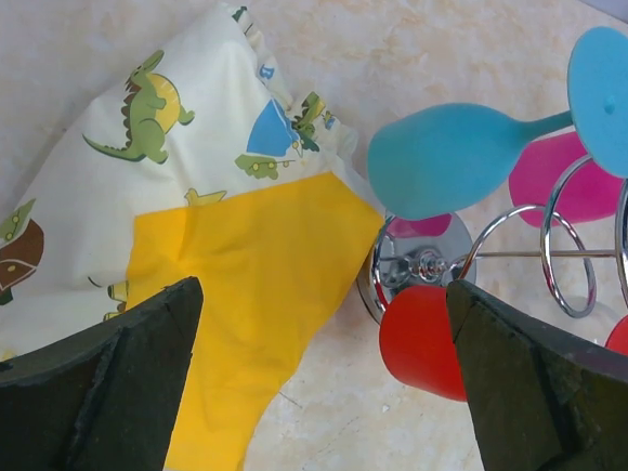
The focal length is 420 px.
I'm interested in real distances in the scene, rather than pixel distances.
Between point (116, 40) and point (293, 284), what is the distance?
0.762 feet

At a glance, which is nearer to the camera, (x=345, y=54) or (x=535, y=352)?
(x=535, y=352)

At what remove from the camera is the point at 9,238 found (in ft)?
0.859

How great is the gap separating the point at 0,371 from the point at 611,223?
74.0 centimetres

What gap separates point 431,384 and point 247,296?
0.467 feet

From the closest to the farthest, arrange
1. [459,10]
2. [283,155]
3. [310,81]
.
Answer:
[283,155] < [310,81] < [459,10]

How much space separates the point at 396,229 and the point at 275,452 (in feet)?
0.750

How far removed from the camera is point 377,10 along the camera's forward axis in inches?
17.54

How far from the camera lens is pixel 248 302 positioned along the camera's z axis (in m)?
0.309

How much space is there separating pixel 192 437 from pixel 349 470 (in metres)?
0.183

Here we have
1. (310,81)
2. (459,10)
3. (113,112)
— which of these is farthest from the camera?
(459,10)

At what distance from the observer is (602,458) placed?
66mm

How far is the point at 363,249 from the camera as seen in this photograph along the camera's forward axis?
0.365 meters

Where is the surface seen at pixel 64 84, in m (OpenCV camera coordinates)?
(-0.181, -0.109, 0.308)

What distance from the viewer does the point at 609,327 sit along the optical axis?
23.42 inches

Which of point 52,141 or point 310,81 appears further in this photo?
point 310,81

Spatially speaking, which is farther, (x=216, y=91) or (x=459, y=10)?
(x=459, y=10)

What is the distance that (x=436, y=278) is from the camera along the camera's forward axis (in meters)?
0.420

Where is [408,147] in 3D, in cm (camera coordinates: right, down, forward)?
(6.5, -6.0, 29.1)

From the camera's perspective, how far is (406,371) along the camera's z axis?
299 mm

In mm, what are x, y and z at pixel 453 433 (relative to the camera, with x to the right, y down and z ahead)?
(150, 213, 449)

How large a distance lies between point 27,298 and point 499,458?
9.77 inches

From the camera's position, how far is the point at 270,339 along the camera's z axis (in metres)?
0.315
